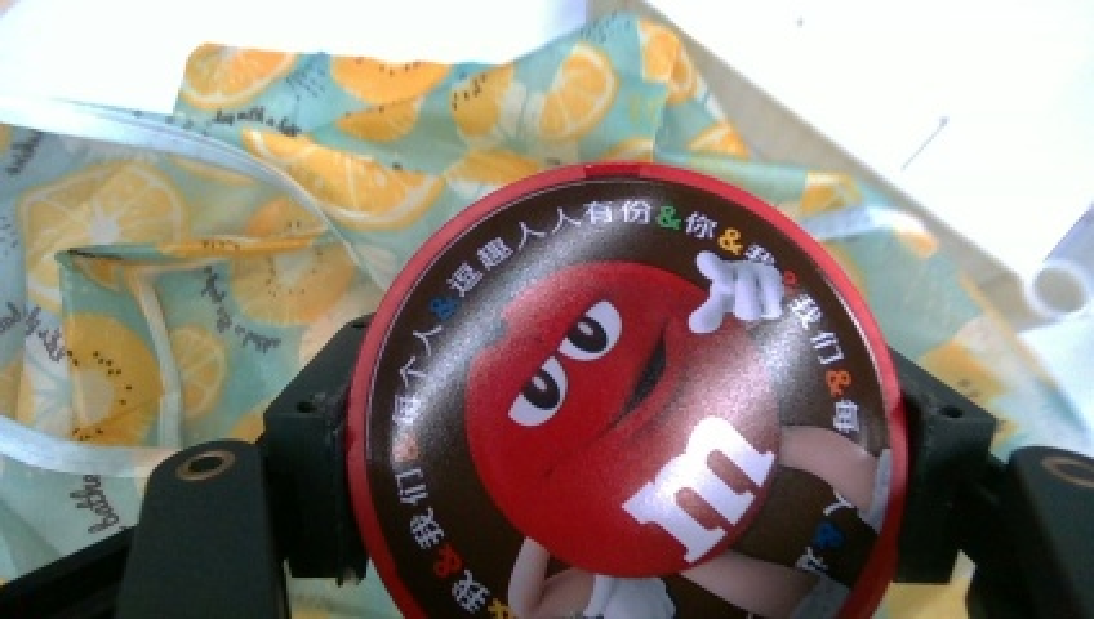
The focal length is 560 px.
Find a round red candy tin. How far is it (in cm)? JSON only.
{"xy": [628, 452], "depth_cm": 6.8}
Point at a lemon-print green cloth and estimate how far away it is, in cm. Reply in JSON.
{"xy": [248, 272], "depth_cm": 19.7}
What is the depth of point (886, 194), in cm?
15.4
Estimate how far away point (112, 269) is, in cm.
17.7
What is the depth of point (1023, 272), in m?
0.144
